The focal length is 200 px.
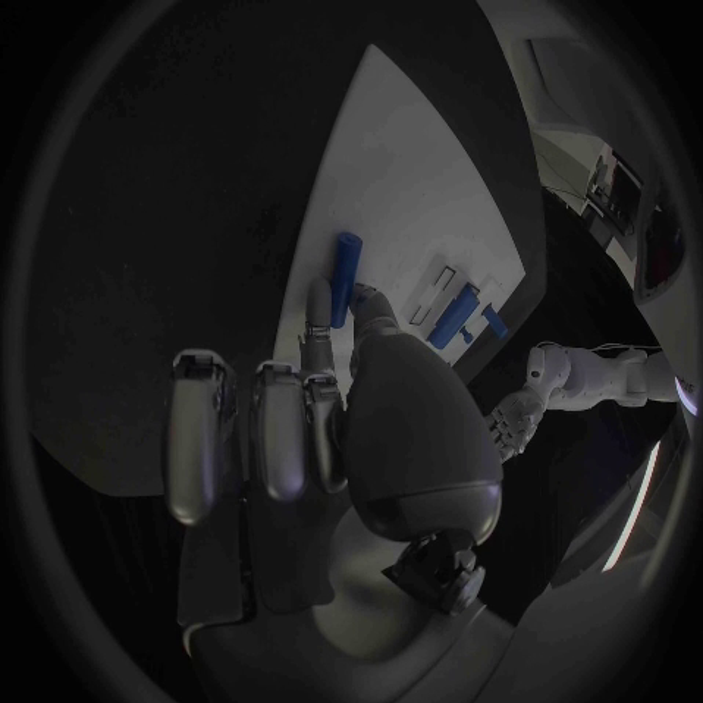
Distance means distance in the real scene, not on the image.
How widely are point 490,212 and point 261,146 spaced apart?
193 mm

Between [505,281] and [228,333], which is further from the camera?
[505,281]

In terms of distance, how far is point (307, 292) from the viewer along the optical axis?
12.4 centimetres

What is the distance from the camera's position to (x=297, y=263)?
0.109 m

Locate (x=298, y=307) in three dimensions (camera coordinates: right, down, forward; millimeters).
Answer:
(-35, -24, 129)

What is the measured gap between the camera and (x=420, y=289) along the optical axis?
175mm

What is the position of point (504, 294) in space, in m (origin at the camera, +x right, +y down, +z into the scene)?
(0.264, -0.079, 0.277)

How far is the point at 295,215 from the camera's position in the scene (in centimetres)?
9.3

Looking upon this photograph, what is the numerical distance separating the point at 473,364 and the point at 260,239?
23.12 inches

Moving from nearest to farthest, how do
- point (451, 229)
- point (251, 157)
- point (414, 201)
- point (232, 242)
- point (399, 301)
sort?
1. point (251, 157)
2. point (232, 242)
3. point (414, 201)
4. point (451, 229)
5. point (399, 301)

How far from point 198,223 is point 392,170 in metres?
0.106

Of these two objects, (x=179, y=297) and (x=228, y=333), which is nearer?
(x=179, y=297)

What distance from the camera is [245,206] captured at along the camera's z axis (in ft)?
0.262

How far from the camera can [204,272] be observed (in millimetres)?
90

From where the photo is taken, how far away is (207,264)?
88 millimetres

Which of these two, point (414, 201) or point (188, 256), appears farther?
point (414, 201)

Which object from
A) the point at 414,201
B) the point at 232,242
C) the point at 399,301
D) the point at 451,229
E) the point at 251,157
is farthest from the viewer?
the point at 399,301

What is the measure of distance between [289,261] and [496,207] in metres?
0.194

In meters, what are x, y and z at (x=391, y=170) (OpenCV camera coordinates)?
(0.023, -0.081, 0.093)

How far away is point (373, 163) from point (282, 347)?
4.62 inches

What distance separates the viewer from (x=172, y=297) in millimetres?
87

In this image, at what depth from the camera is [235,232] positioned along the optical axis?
8.6 cm
